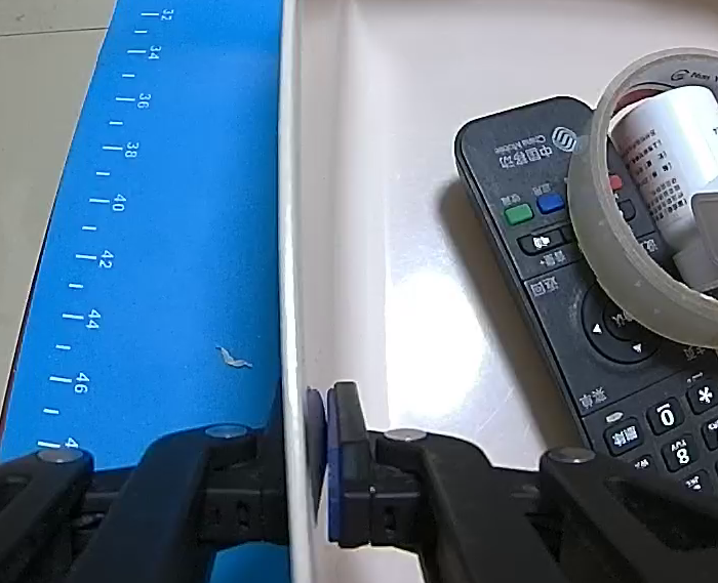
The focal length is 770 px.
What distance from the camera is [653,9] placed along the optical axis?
10.73 inches

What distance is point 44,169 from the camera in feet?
2.480

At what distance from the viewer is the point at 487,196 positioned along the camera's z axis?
0.687 feet

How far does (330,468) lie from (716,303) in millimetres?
124

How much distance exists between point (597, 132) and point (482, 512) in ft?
0.470

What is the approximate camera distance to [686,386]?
19.5 centimetres

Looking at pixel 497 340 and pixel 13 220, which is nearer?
pixel 497 340

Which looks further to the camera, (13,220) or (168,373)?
(13,220)

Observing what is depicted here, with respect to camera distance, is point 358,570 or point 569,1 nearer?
point 358,570

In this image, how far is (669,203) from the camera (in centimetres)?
20.4

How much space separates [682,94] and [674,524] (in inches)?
6.70

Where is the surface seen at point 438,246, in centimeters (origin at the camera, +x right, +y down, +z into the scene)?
(2.4, -1.3, 22.9)

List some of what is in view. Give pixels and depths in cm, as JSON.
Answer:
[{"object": "black remote control", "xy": [534, 222], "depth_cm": 20.8}, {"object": "small white bottle", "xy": [668, 146], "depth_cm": 20.6}]

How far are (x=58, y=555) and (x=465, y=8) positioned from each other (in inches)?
9.56

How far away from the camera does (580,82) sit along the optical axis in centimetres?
25.8

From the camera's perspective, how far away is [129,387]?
0.701 ft

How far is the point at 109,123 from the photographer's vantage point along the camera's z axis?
247 millimetres

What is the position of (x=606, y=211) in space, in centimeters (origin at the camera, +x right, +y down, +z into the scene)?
(6.4, -2.0, 19.0)
